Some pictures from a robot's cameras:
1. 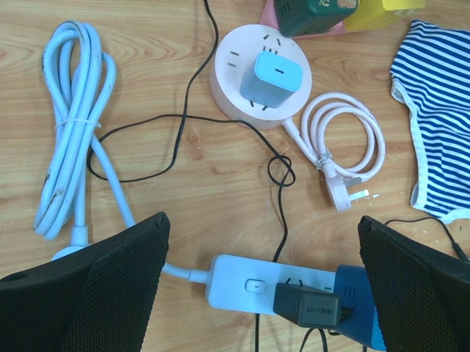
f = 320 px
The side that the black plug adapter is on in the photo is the right.
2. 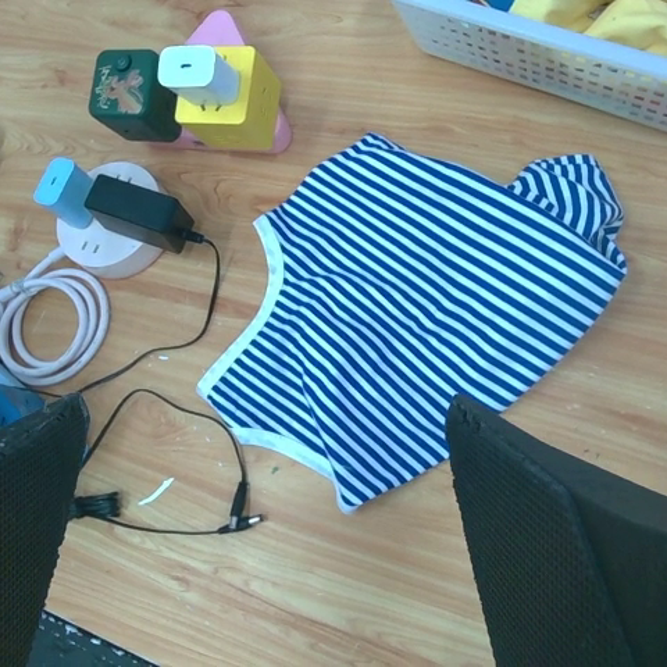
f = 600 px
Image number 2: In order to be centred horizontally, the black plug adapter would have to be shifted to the right.
